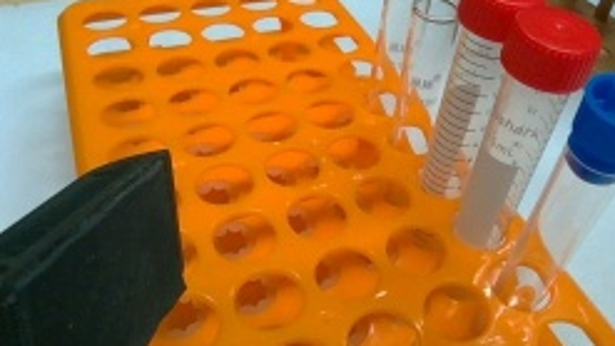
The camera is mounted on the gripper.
**Question:** From this photo, how wide is the red cap near (551, 53)? [centimeters] No need to be exact.
**Answer:** I'd say 2 centimetres.

**Question:** What's the depth of the orange rack near (337, 344) in this frame? [centimeters] No need to be exact.
**Answer:** Approximately 14 centimetres.

